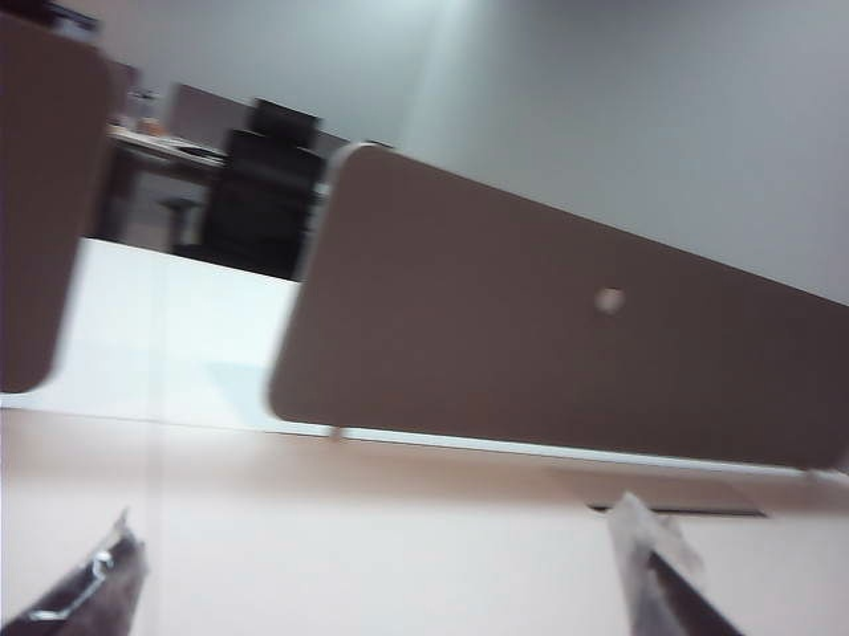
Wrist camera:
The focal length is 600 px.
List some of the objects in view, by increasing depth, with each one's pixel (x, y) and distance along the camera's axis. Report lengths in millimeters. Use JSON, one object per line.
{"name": "brown desk divider panel", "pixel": [55, 102], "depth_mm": 495}
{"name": "white desk", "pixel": [250, 521], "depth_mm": 542}
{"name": "brown desk divider panel", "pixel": [434, 301], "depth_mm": 708}
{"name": "black office chair", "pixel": [258, 208], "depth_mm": 2865}
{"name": "white desk", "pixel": [165, 147], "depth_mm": 3399}
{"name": "brown desk divider panel", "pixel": [198, 115], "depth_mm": 3863}

